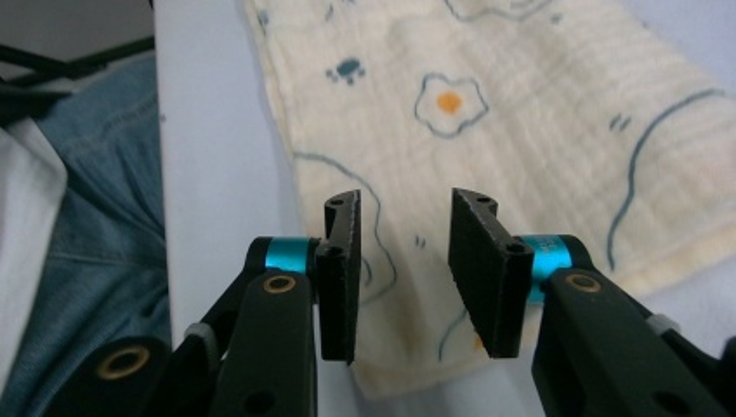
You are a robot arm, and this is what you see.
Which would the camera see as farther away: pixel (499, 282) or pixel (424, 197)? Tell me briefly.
Pixel (424, 197), by depth.
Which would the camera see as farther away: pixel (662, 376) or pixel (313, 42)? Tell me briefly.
Pixel (313, 42), by depth.
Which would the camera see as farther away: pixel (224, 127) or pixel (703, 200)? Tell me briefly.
Pixel (224, 127), by depth.
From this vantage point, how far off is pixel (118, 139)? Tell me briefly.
Looks like 28.8 cm.
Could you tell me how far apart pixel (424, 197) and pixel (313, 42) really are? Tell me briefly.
That's roughly 10.1 cm.
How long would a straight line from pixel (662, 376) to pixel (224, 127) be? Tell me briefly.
Best guess: 16.0 cm.
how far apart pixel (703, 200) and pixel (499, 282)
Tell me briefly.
Roughly 8.9 cm in a straight line.
